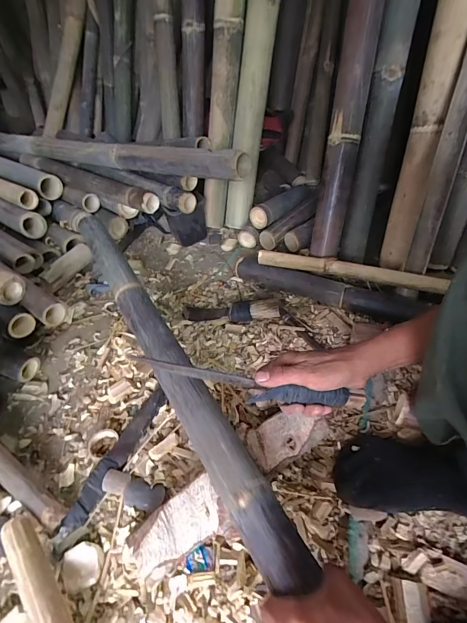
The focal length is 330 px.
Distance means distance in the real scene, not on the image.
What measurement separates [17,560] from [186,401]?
30.2 centimetres

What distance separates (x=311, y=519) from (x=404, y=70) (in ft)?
2.69

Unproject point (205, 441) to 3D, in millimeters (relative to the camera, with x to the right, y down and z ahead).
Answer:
(-39, 179, 447)

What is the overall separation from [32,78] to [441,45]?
2.00 meters

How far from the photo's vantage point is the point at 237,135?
861 mm

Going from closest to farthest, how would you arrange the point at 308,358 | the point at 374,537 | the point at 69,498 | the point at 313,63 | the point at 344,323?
the point at 308,358
the point at 374,537
the point at 69,498
the point at 344,323
the point at 313,63

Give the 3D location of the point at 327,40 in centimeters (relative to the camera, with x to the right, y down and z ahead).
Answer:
(28.9, -83.7, 100.3)

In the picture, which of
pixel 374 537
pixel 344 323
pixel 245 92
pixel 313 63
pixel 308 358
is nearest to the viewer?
pixel 308 358

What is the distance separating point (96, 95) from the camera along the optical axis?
1522mm

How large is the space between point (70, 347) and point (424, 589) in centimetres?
74.1

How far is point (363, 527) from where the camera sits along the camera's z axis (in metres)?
0.46

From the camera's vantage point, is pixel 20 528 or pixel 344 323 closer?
pixel 20 528

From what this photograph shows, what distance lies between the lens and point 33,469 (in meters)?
0.56

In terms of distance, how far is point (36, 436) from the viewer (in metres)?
0.60

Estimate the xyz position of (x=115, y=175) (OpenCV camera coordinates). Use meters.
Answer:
(-0.338, -0.389, 0.933)

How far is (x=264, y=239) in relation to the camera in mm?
878

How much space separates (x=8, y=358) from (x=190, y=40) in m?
0.95

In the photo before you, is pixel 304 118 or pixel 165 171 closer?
pixel 165 171

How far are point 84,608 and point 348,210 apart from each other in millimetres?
830

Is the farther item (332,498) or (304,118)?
(304,118)

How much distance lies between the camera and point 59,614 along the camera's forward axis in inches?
15.74

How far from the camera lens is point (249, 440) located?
0.51 m

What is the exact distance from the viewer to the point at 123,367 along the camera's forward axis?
2.238ft
